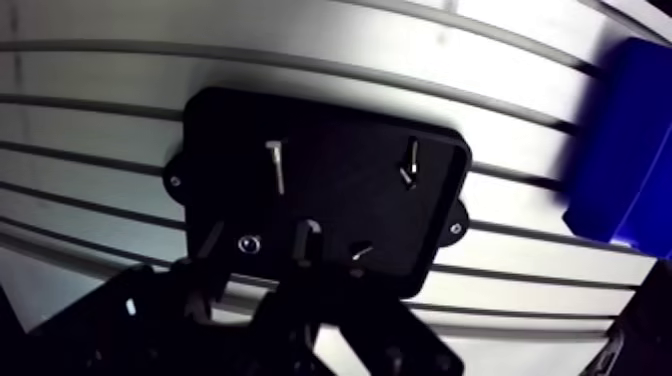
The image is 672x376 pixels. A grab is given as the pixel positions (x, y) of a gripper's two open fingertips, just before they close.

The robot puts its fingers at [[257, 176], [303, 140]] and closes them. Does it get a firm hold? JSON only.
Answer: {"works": false, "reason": "slips"}

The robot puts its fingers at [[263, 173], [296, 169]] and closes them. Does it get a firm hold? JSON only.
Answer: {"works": true}

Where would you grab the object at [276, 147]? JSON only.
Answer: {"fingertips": [[261, 164], [298, 162]]}

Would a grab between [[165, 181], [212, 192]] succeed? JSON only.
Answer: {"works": false, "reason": "slips"}

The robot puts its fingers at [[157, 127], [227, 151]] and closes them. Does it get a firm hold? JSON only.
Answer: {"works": true}

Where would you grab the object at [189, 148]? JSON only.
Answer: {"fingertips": [[171, 138], [211, 133]]}

